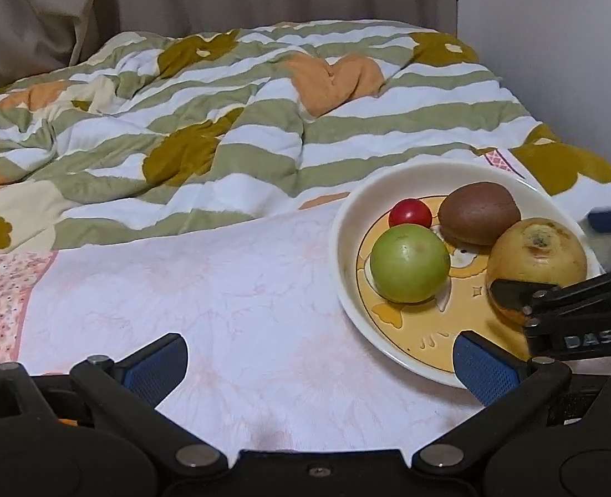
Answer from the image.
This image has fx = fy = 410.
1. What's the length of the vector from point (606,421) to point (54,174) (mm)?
Between point (606,421) and point (54,174), the distance is 822 millimeters.
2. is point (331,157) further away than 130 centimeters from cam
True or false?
False.
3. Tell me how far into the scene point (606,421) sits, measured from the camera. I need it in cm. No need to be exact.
Looking through the camera, point (606,421) is about 6 centimeters away.
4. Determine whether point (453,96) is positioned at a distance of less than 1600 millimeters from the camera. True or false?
True.
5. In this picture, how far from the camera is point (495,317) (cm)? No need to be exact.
Point (495,317) lies at roughly 26 centimeters from the camera.
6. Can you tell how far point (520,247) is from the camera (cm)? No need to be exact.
From the lens, point (520,247) is about 23 centimeters away.
